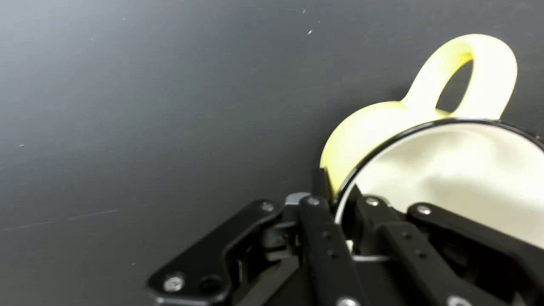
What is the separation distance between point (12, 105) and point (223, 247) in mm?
232

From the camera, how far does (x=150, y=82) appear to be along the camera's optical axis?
0.22 m

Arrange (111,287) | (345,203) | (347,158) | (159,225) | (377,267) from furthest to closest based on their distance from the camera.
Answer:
1. (111,287)
2. (159,225)
3. (347,158)
4. (345,203)
5. (377,267)

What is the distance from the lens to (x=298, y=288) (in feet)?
0.28

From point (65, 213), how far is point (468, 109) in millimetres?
297

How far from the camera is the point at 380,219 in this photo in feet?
0.38

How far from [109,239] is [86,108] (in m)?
0.11

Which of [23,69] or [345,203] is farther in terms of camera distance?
[23,69]

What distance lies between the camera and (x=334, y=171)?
0.17 metres

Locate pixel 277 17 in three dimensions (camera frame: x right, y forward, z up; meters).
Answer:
(0.003, 0.201, 0.089)

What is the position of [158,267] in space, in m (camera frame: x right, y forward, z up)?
(-0.101, 0.274, -0.099)

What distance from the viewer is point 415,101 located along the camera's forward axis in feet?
0.59

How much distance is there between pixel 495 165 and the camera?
0.495 ft

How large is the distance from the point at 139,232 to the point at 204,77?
143mm

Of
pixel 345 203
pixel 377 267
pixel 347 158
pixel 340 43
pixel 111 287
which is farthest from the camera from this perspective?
pixel 111 287

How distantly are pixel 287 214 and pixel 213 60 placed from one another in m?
0.13

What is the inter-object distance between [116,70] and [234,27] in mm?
89

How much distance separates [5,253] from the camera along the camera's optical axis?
0.912ft

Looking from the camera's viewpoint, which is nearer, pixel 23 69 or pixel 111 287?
pixel 23 69

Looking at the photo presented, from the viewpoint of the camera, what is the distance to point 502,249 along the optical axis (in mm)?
98

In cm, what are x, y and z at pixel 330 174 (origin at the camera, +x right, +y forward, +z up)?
(3.1, 17.0, -1.1)

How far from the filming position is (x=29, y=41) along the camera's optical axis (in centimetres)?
21.5

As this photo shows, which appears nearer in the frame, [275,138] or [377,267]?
[377,267]
